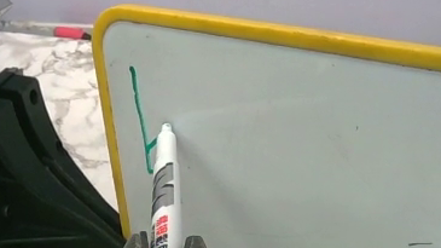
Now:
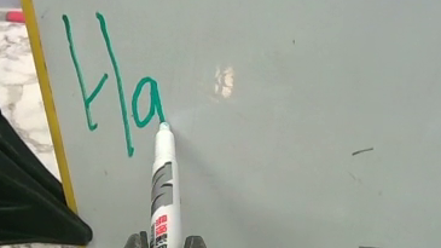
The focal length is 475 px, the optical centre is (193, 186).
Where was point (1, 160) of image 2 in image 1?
[64, 196]
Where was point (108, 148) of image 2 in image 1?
hidden
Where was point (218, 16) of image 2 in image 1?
[280, 76]
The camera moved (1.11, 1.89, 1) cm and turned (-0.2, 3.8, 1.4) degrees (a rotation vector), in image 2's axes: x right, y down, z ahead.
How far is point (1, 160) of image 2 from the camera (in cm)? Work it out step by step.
Match in image 1: (64, 196)
Lens distortion: small
Corrected for the turn = (64, 196) rotated by (0.2, -3.8, -1.4) degrees = (30, 198)
Disparity in y = 198 − 160 = 38 px
Pixels from centre = 198 − 186 = 12 px
Depth = (focal length × move down − pixels from centre × move ahead) ÷ disparity = (475 × 1.89 − 12 × 1) ÷ 38 = (897.75 − 12) ÷ 38 = 885.75 ÷ 38 = 23.3 cm
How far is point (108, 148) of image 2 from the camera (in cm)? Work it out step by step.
Match in image 1: hidden, so can't triangulate
Depth ≈ 22.5 cm
